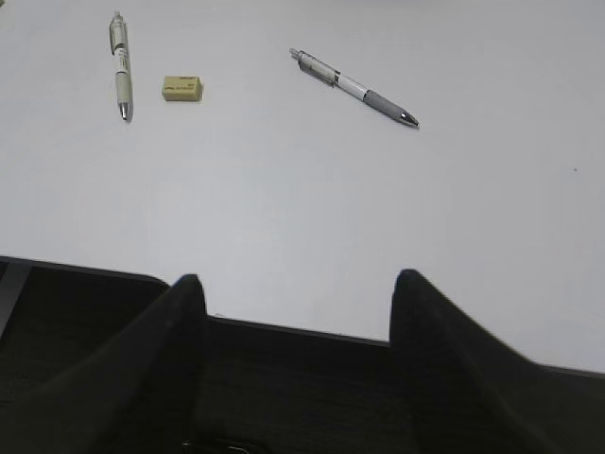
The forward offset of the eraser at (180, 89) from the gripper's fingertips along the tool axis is 340 millimetres.
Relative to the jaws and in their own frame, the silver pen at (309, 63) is 16 millimetres right, 17 millimetres up and 355 millimetres forward.
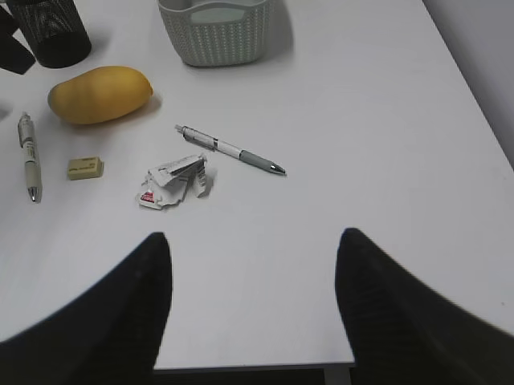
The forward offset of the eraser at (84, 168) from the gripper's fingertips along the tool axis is 298 millimetres.
